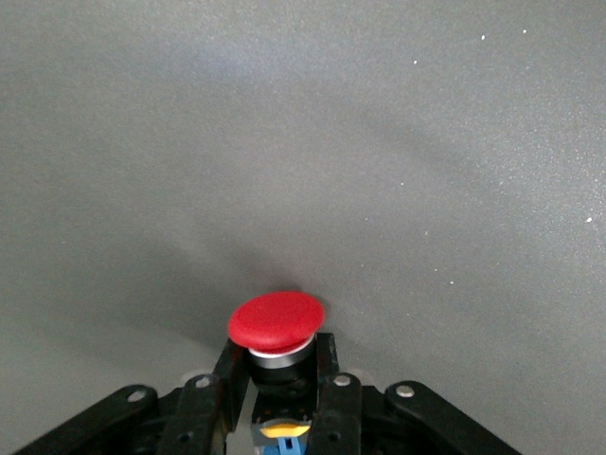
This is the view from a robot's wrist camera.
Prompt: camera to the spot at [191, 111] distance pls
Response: It's roughly 14.9 cm from the lens.

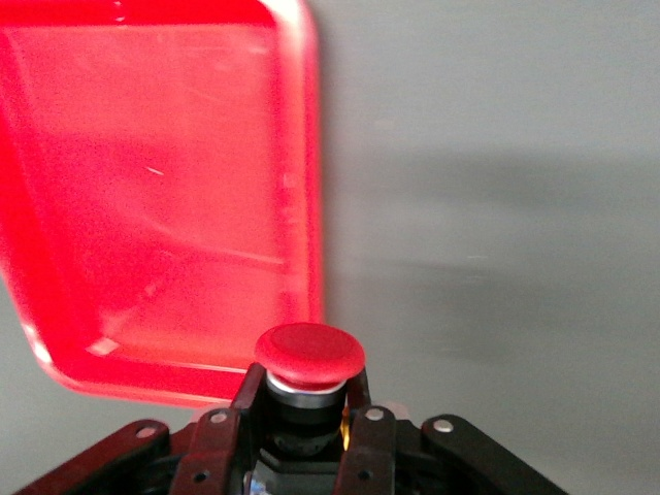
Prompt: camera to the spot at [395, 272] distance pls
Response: It's roughly 30.7 cm from the lens.

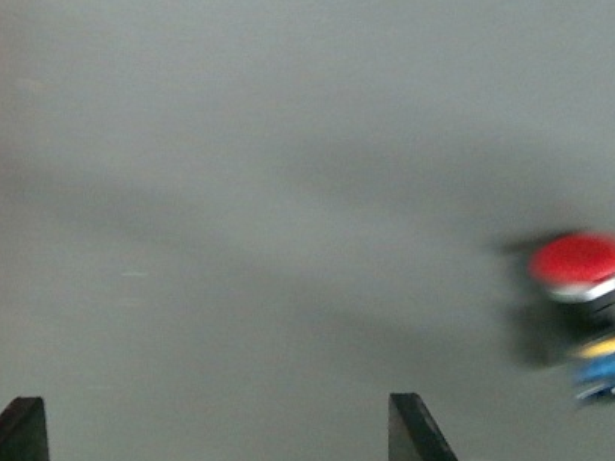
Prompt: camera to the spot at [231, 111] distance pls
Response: It's roughly 29.1 cm from the lens.

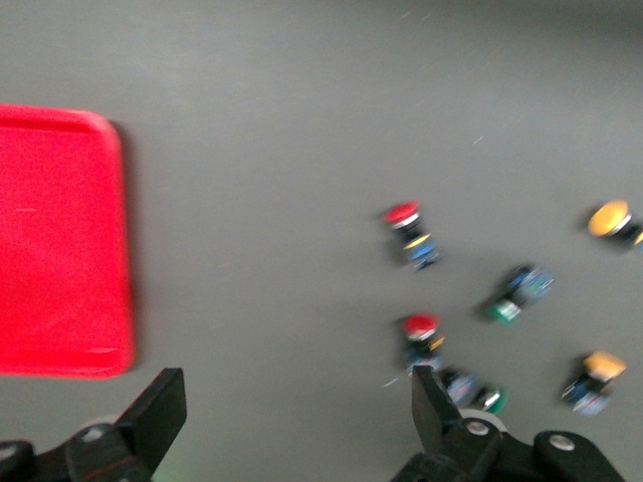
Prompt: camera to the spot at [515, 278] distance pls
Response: It's roughly 49.2 cm from the lens.

